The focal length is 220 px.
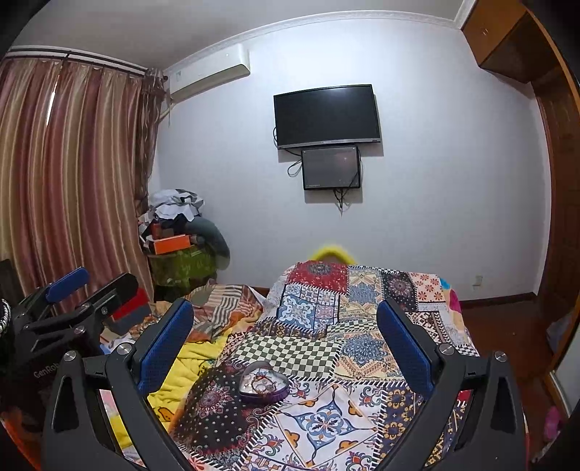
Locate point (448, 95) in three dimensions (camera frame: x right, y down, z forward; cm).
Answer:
(123.5, -107.9, 106.1)

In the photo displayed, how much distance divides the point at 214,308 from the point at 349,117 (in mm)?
1452

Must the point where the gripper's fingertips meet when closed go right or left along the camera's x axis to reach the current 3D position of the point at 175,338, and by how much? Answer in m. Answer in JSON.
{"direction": "left", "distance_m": 0.053}

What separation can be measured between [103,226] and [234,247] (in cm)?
116.4

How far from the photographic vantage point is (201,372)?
508 mm

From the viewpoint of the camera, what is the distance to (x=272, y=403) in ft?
1.156

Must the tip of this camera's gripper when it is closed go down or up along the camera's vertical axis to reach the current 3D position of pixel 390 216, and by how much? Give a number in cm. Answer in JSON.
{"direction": "up", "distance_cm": 20.0}

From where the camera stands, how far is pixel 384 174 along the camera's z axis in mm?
1389

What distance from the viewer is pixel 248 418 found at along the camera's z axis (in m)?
0.306

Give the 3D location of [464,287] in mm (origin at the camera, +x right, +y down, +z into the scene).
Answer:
(1464, 388, 1337)

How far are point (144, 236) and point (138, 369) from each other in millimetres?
1918

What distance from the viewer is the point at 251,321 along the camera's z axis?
2.690ft

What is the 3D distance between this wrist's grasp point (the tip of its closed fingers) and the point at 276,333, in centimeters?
59.7

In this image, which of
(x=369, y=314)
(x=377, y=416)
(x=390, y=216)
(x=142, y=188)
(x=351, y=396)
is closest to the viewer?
(x=377, y=416)

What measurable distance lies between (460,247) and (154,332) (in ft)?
6.072

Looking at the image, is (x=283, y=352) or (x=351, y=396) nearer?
(x=351, y=396)

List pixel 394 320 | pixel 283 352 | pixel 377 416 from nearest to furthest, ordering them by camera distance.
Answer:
pixel 394 320 < pixel 377 416 < pixel 283 352

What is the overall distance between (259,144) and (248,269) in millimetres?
1037

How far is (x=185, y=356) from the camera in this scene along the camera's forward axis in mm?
531

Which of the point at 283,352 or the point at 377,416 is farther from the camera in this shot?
the point at 283,352

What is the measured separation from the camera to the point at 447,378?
0.053m

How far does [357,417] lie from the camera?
0.969 ft

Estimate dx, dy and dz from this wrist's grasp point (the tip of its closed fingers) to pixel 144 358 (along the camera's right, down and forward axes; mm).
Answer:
(-56, 11, -62)

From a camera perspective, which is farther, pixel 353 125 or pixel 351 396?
pixel 353 125

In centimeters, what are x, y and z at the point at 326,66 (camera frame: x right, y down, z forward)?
(32.9, -132.0, 131.4)

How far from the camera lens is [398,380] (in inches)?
13.33

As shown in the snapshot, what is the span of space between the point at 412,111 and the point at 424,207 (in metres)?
0.703
